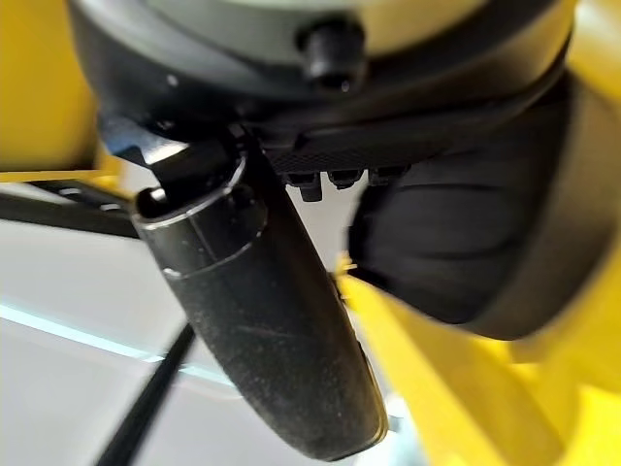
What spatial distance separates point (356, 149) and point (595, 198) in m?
0.136

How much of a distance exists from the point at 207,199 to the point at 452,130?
0.051m

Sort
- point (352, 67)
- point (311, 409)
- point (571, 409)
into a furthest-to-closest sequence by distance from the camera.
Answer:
point (571, 409) > point (311, 409) > point (352, 67)

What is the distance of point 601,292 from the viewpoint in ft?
0.394

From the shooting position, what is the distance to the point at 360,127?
57 millimetres

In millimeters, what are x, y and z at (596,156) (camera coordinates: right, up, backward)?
(131, 40, -130)

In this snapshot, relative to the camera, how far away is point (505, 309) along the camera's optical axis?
5.79 inches

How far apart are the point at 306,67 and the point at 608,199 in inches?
6.38

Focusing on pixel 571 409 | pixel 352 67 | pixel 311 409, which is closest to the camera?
pixel 352 67

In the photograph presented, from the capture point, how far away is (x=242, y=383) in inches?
2.52

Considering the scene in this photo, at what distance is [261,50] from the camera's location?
43mm

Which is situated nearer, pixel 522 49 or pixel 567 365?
pixel 522 49

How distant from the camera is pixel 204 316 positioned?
57 mm

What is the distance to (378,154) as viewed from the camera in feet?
0.228

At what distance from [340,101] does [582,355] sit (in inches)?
5.77

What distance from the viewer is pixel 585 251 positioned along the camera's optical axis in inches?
5.18

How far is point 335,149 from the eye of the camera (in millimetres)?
65

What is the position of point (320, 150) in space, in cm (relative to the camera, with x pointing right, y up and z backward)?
(0.3, 2.1, -6.5)

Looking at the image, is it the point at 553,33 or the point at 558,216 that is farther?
the point at 558,216

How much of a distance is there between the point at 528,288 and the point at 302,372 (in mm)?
132

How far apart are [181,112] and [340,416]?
0.074 m

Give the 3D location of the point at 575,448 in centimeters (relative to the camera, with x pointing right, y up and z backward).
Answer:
(10.5, -7.9, -11.1)
